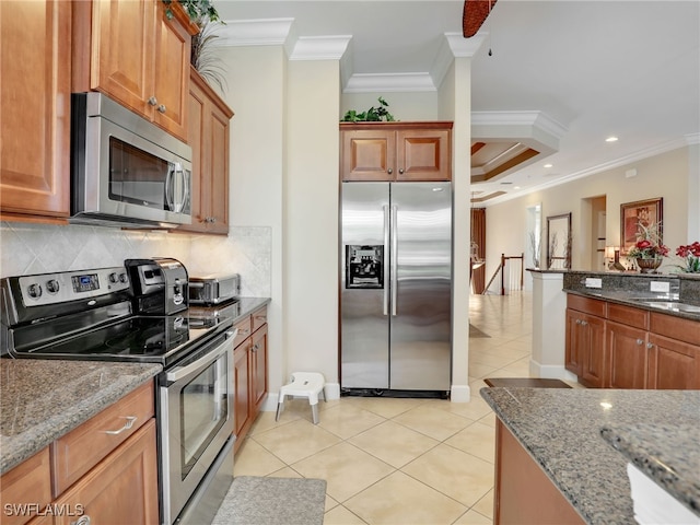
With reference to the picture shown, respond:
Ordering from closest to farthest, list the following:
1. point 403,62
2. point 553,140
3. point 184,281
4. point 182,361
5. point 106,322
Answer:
point 182,361, point 106,322, point 184,281, point 403,62, point 553,140

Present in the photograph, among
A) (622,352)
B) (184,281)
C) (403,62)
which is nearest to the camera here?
(184,281)

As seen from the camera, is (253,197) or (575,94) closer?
(253,197)

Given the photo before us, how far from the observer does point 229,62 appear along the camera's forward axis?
2809mm

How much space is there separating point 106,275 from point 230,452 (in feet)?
3.64

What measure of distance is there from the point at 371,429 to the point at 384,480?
560 mm

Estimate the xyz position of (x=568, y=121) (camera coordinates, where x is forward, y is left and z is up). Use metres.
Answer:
(4.62, -2.82, 1.82)

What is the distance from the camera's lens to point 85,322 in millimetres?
1583

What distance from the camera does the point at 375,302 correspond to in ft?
9.78

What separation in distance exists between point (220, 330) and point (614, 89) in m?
4.46

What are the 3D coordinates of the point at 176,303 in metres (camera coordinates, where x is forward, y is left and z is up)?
(2.00, 0.97, -0.23)

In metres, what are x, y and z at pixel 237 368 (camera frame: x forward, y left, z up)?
(2.12, 0.66, -0.63)

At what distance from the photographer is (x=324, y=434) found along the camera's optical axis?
2.46m

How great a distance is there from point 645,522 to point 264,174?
2775mm

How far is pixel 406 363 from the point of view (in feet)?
9.86

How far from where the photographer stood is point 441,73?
332cm

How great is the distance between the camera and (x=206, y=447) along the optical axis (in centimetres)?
159

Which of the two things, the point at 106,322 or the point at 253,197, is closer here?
the point at 106,322

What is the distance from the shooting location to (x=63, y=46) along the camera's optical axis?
1175mm

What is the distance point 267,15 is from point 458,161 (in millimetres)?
1844

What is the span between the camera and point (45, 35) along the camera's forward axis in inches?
43.6

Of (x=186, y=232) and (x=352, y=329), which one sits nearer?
(x=186, y=232)

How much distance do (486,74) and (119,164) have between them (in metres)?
3.40
